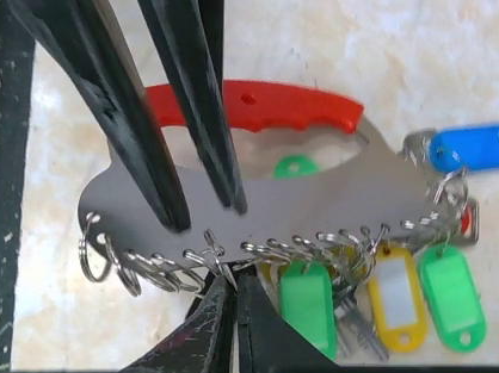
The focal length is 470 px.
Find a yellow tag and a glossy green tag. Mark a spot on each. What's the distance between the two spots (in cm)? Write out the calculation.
Yellow tag: pixel (396, 297), depth ≈ 20.8 cm
Glossy green tag: pixel (447, 281), depth ≈ 20.8 cm
Offset across the image ≈ 2.3 cm
Depth offset = 20.8 − 20.8 = 0.0 cm
Distance = √(offset across the image² + depth offset²) = √(2.3² + 0.0²) = 2.3 cm
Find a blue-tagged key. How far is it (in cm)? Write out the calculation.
Location: (479, 147)
Edge pixels: (476, 125), (479, 169)
Apparent span = √((479 − 476)² + (169 − 125)²) = 44 px
Physical span ≈ 2.1 cm
Depth = focal length × physical span ÷ apparent span = 470 × 2.1 ÷ 44 = 22.4 cm
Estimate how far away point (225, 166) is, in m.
0.096
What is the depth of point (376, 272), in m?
0.208
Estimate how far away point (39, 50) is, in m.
0.228
